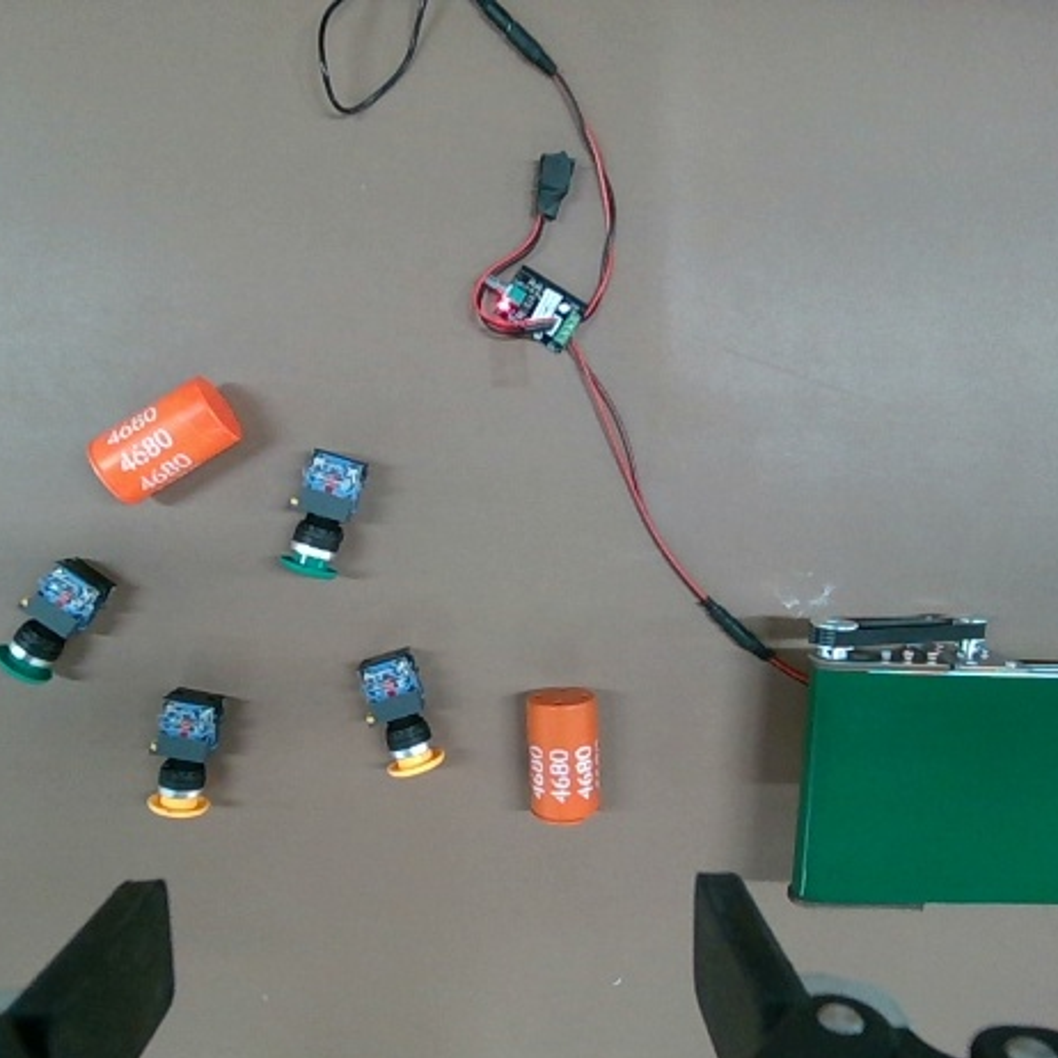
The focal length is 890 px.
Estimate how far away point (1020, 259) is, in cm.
56.1
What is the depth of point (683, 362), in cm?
56.7
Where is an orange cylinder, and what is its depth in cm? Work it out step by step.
Location: (159, 445)
Edges: (102, 478), (227, 403)
Size in pixels = √((227 − 102)² + (478 − 403)²) = 146 px
Physical size ≈ 8.7 cm
Distance from the camera = focal length × physical size / size in pixels = 890 × 8.7 / 146 = 53.0 cm
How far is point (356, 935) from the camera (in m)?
0.62
